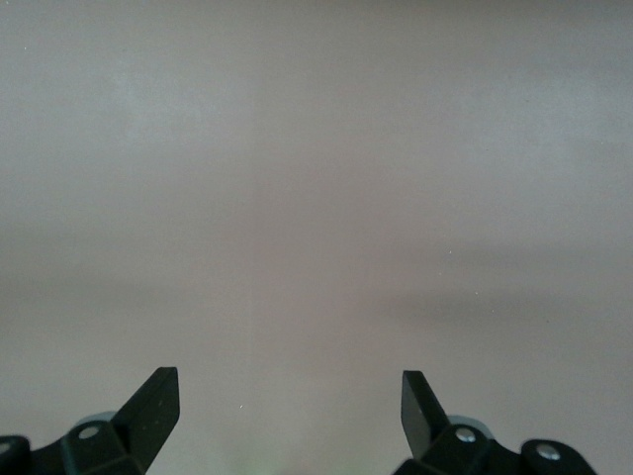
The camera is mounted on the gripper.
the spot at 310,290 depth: 0.594 m
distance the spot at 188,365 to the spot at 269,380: 0.135 m
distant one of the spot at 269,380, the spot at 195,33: the spot at 269,380
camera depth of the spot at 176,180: 0.566 m
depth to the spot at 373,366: 0.617 m
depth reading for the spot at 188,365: 0.622 m
